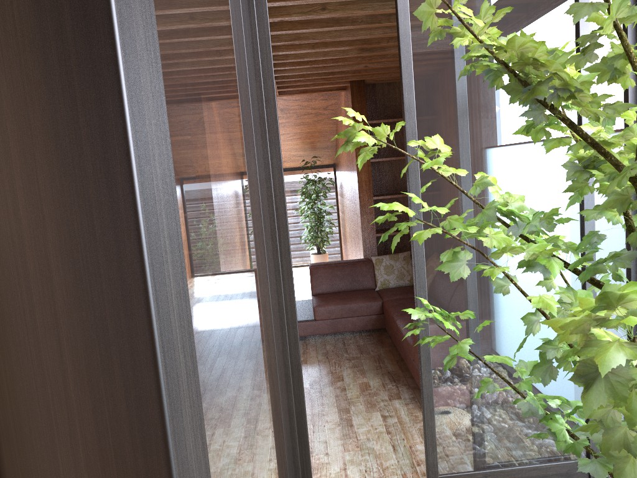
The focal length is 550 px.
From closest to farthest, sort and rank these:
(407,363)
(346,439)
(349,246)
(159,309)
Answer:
(159,309) < (346,439) < (407,363) < (349,246)

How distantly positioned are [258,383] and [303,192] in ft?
22.1

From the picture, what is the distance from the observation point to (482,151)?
7.39 ft

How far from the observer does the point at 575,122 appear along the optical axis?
226 centimetres

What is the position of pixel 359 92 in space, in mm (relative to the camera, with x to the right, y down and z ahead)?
(313, -1478, 5446)

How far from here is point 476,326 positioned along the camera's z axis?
234cm

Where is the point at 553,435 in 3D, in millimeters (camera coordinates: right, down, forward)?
(575, 492, 1404)

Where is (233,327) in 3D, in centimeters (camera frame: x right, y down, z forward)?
(-15, 14, 89)

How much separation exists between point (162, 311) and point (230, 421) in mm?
624

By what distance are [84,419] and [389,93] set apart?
5966 mm

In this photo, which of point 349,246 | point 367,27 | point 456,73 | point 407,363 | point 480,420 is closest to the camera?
point 456,73

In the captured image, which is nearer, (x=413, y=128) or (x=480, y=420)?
(x=413, y=128)

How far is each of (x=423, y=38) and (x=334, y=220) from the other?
255 inches

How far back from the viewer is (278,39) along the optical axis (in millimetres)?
3493

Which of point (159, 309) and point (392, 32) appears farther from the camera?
point (392, 32)

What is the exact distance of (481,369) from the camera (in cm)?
237

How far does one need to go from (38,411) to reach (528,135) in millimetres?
1384

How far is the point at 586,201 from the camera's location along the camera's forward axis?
2285 mm

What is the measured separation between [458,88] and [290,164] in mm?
6280

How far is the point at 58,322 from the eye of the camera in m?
0.18

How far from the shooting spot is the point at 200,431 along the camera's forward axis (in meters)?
0.24

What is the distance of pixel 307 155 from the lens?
820cm
